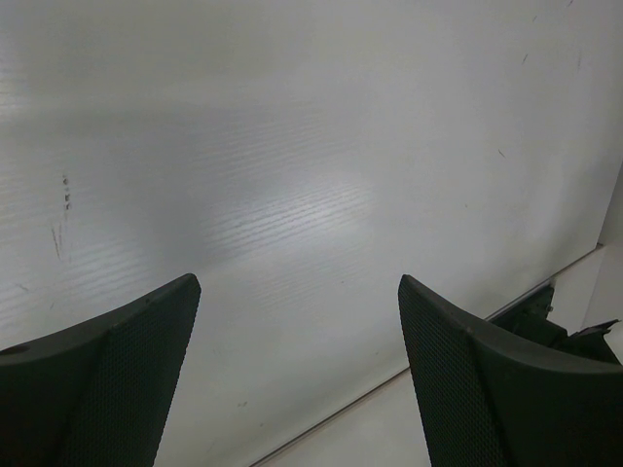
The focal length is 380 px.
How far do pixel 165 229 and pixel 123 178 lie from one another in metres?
0.041

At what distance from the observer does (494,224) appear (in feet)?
1.541

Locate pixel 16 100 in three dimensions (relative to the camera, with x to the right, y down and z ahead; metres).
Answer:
(-0.142, -0.065, 0.181)

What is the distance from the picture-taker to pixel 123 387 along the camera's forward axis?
0.092 m

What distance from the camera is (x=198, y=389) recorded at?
0.301m

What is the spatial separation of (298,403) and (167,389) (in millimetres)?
283

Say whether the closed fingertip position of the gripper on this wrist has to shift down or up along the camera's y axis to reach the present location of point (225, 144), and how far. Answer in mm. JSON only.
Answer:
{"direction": "up", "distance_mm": 76}

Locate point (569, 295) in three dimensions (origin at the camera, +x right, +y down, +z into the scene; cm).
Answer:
(47.8, 10.8, 70.0)

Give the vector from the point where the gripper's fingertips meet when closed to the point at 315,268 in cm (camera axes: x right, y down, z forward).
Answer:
(1.0, 1.0, 17.7)

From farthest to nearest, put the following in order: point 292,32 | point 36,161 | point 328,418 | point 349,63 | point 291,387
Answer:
1. point 328,418
2. point 291,387
3. point 349,63
4. point 292,32
5. point 36,161

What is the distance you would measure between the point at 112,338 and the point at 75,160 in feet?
0.507

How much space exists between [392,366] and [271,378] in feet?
0.567

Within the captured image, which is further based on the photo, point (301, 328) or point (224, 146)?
point (301, 328)

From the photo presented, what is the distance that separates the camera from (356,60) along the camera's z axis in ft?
0.917

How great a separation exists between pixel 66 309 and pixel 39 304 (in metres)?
0.014

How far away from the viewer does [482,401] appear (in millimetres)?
77

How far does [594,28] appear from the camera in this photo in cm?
44.5

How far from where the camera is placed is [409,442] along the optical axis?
52.8cm

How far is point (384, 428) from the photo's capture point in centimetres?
47.6

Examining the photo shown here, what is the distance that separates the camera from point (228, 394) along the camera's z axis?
321 millimetres

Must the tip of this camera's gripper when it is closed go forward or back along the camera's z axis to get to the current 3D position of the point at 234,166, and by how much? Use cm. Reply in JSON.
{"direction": "forward", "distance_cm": 10.5}

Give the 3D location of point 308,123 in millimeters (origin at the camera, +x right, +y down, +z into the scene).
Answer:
(-2, -82, 274)

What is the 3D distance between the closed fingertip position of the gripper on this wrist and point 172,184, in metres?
0.127

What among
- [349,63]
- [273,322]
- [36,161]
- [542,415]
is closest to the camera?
[542,415]

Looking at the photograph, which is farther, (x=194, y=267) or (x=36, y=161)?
(x=194, y=267)

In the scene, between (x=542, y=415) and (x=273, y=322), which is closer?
(x=542, y=415)

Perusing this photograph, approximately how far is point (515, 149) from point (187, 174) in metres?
0.377
